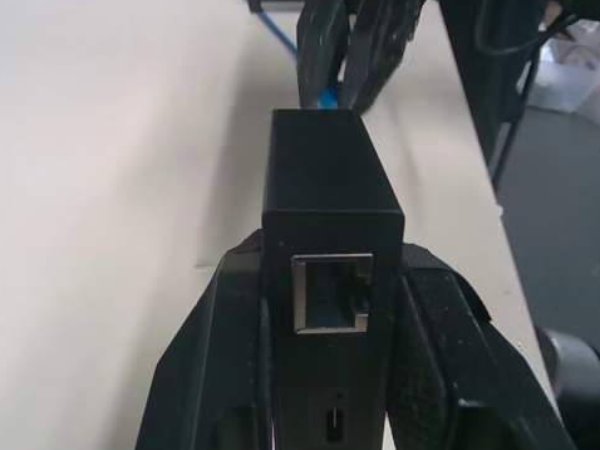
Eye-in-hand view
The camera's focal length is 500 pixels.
> What is the distance between the camera and point x=406, y=378? Answer in a sentence.
Point x=406, y=378 lies at roughly 0.073 m from the camera.
> Note to self: check how much farther point x=123, y=317 is from the camera than point x=275, y=234. Answer in a sentence.
How much farther point x=123, y=317 is than point x=275, y=234 from the camera: 0.116 m.
> is the camera less than 0.2 m away from point x=250, y=245
Yes
> depth of point x=214, y=328
Answer in a sentence.
Seen from the camera, point x=214, y=328 lies at a depth of 0.068 m.
> quick q: point x=63, y=301 farther from cam than point x=275, y=353?
Yes
> Tell me the distance between point x=406, y=378 and point x=123, y=317. Answer in a sentence.
The 3D distance between point x=406, y=378 and point x=123, y=317 comes to 0.142 m.
